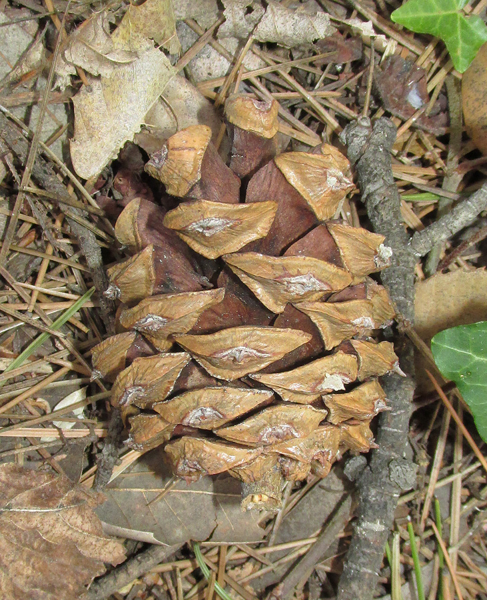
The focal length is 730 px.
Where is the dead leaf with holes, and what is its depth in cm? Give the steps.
Pixel: (175, 507)
Edges: (106, 495), (258, 519)
Span in pixels = √((258 − 106)² + (519 − 495)²) = 154 px
True span ≈ 3.5 cm
Depth = focal length × true span / span in pixels = 730 × 3.5 / 154 = 16.6 cm
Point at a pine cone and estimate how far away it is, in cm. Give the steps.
Pixel: (249, 313)
Edges: (236, 96), (256, 506)
Span in pixels = √((256 − 236)² + (506 − 96)²) = 410 px
True span ≈ 7.5 cm
Depth = focal length × true span / span in pixels = 730 × 7.5 / 410 = 13.4 cm
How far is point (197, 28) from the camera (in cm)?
16.7
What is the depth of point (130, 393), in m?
0.135
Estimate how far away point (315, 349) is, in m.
0.138
